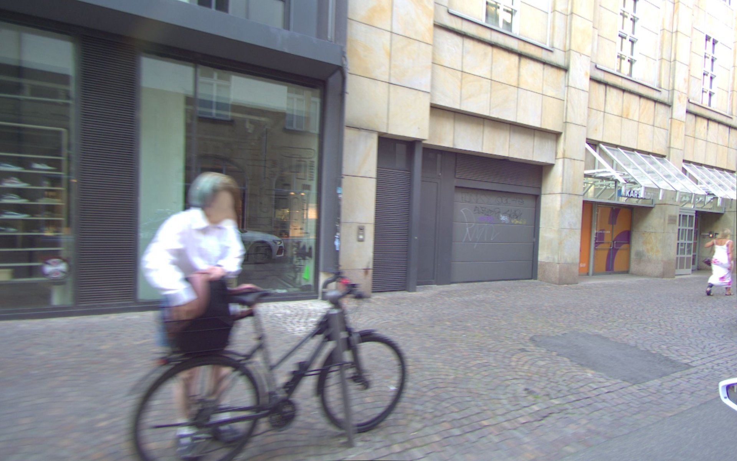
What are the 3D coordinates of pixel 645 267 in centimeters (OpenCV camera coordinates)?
(931, 111, 1286)

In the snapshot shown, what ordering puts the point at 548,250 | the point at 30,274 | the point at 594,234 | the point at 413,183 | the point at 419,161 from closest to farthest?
1. the point at 30,274
2. the point at 413,183
3. the point at 419,161
4. the point at 548,250
5. the point at 594,234

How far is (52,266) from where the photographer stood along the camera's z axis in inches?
200

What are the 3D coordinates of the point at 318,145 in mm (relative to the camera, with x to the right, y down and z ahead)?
(-969, -1548, 6909)

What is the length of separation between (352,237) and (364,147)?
1.66 m

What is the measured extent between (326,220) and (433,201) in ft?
10.3

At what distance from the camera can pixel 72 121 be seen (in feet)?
16.6

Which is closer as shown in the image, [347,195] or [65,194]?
[65,194]

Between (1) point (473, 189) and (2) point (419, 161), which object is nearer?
(2) point (419, 161)

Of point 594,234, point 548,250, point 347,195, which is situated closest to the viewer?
point 347,195

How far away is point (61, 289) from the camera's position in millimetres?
5421

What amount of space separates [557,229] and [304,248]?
269 inches

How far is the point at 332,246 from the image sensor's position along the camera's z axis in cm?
677

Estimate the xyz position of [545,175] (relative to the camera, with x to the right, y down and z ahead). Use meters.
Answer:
(4.76, -1.52, 10.33)

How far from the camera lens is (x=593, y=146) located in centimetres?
1092

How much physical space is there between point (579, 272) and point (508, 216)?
12.5 ft

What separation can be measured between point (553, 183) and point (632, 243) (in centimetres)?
552

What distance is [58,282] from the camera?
17.4 feet

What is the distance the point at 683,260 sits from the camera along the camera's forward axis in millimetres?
14111

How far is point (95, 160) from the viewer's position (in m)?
5.26

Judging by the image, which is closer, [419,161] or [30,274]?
[30,274]

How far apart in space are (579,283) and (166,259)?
10247 millimetres

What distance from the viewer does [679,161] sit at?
12.8 metres
